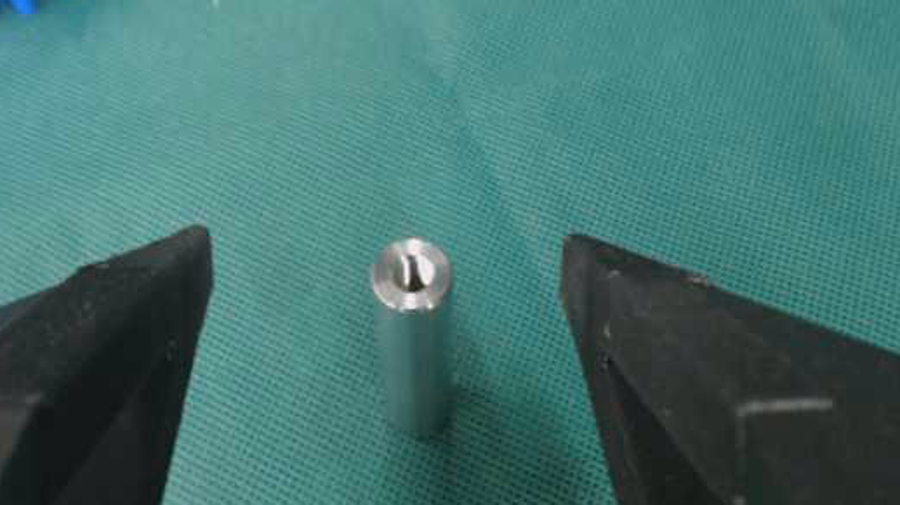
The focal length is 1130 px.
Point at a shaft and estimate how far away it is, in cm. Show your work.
Location: (414, 339)
Edges: (378, 341), (449, 334)
Size in the image = sqrt((449 - 378)^2 + (341 - 334)^2) = 71 px
Real size ≈ 1.1 cm
Depth = focal length * real size / size in the image = 1130 * 1.1 / 71 = 17.5 cm
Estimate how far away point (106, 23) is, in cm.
25.1
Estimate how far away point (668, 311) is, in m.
0.119
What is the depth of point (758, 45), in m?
0.243
